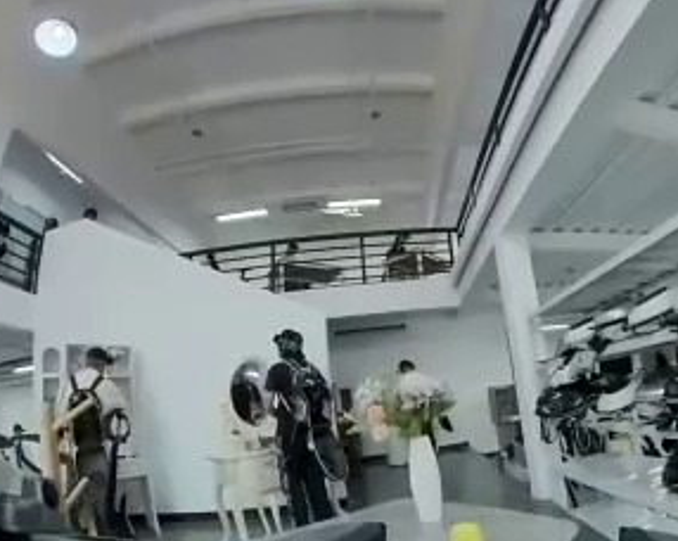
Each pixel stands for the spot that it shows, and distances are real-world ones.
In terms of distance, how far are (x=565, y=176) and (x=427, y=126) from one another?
5483 millimetres

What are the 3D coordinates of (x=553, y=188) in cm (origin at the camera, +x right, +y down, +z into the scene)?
(148.3, -66.7, 230.6)

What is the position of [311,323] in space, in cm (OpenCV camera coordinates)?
(-31.2, 58.2, 416.4)

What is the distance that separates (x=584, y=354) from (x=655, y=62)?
159.4cm

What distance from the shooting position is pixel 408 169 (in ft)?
27.732

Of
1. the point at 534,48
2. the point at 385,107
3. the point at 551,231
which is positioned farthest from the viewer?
the point at 385,107

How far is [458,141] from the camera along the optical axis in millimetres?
5797

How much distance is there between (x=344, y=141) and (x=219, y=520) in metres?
6.861

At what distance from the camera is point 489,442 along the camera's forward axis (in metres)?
5.213

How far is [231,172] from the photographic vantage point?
8.496 m

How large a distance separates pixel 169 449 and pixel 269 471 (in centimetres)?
168.1

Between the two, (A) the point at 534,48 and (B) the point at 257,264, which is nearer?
(A) the point at 534,48

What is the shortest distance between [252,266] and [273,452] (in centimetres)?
407.2

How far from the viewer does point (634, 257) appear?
1.281 metres

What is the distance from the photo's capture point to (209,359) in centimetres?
416.6

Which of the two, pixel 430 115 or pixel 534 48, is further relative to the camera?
pixel 430 115

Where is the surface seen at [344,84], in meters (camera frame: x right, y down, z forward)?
(-0.063, -3.225, 6.388)

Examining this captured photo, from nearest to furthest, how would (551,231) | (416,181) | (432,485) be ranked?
(432,485) < (551,231) < (416,181)

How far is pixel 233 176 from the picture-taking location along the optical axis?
28.383 ft

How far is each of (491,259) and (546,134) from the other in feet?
6.425

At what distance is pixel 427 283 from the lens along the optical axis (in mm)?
5570

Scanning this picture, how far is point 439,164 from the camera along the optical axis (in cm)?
665.8
